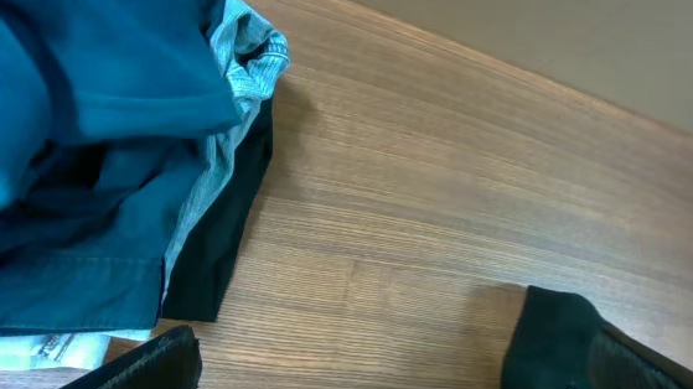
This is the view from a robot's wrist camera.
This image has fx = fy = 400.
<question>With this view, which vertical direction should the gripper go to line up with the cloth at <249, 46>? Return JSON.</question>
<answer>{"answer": "up"}</answer>
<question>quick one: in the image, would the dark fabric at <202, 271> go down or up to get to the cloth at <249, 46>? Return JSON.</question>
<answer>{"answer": "up"}</answer>
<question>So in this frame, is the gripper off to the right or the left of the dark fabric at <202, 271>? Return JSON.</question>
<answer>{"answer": "right"}</answer>
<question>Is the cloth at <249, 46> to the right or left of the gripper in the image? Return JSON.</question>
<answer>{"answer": "left"}</answer>
